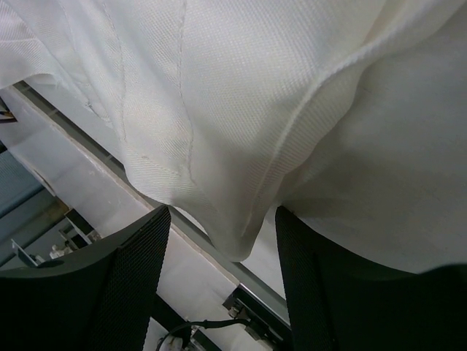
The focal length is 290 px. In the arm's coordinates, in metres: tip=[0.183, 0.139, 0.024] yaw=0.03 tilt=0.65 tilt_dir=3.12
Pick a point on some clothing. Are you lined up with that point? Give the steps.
Clothing: at (219, 88)
Spot straight below the gripper: (221, 211)
Offset right in the picture: about 0.002 m
Offset up in the picture: about 0.074 m
Picture right, in the arm's axes = (cos(yaw), sin(yaw)) = (cos(0.03), sin(0.03)) = (1.000, 0.030)
Picture up, in the arm's axes = (-sin(yaw), cos(yaw)) = (-0.030, 1.000)
Move = offset right * picture right + offset up * picture up = 0.002 * (1.000, 0.030) + 0.074 * (-0.030, 1.000) = (0.000, 0.074) m
New position = tip + move = (0.183, 0.139) + (0.000, 0.074) = (0.183, 0.213) m
Distance to move = sqrt(0.000^2 + 0.074^2) = 0.074 m
Lined up (within 0.02 m)? 0.074 >= 0.02, so no
